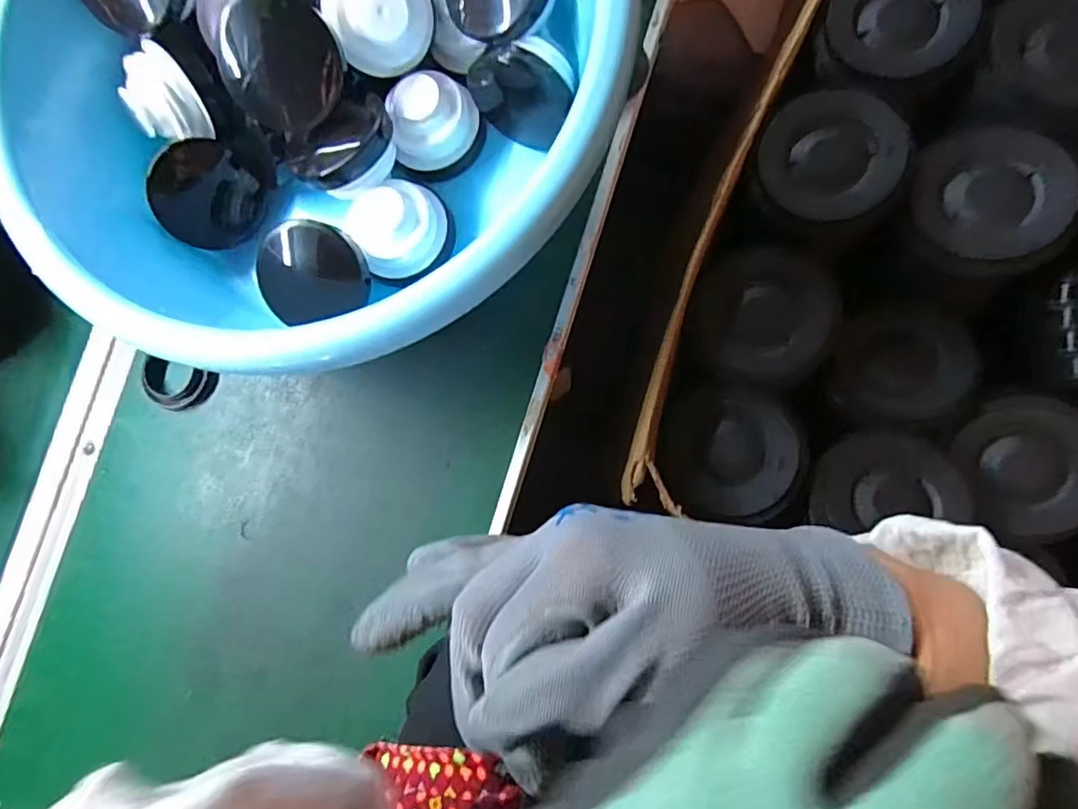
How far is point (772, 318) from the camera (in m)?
0.481
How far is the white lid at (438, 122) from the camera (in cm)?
41.0
